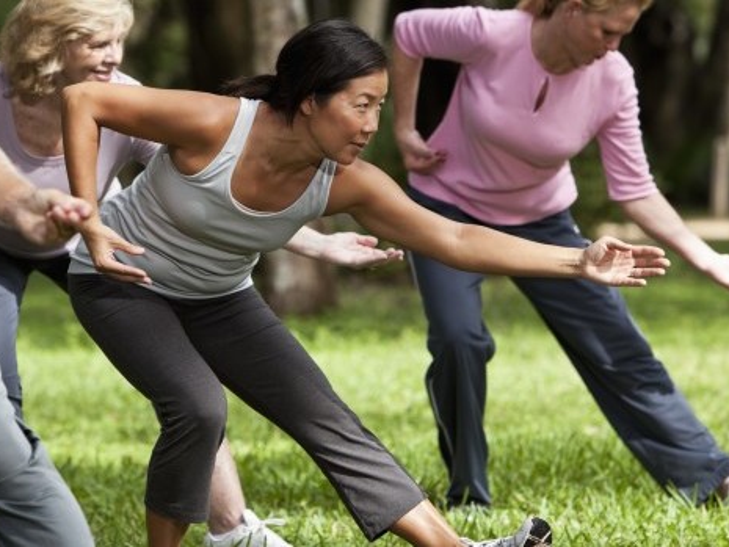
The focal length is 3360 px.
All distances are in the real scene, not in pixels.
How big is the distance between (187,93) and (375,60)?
0.52 metres

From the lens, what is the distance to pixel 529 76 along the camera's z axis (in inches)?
452

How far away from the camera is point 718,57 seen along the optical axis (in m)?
55.4

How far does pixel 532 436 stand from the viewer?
15137 millimetres

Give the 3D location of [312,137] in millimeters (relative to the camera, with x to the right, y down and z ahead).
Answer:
(-138, -364, 8974)

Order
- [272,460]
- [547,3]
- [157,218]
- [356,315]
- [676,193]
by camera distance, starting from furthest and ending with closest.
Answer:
[676,193]
[356,315]
[272,460]
[547,3]
[157,218]

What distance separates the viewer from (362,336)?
23882 millimetres

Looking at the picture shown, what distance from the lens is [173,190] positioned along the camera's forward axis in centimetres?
917

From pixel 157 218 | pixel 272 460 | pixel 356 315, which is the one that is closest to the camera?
pixel 157 218

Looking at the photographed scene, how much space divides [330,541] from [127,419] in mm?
7031

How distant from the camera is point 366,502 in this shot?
30.4ft

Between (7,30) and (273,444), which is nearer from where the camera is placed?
(7,30)

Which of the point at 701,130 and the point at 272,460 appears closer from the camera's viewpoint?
the point at 272,460

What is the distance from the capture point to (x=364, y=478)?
9.28 meters

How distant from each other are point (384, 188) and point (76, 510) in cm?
201

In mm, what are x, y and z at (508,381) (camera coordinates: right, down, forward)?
(842, 632, 19637)

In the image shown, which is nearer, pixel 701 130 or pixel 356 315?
pixel 356 315

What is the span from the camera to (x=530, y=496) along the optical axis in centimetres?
1242

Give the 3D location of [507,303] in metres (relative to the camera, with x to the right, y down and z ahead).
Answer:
(1.21, 0.25, 28.45)

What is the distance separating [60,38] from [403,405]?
852 centimetres

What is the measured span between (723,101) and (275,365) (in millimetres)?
44691

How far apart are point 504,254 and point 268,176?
0.71 metres

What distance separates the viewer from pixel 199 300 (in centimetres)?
951
